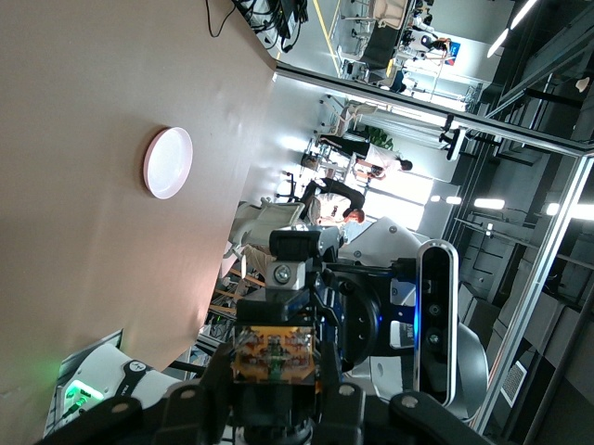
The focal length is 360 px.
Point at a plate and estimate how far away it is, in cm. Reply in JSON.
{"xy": [168, 159], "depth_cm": 90.2}
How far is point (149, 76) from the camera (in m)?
0.756
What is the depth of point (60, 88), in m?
0.571
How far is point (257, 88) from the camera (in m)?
1.324
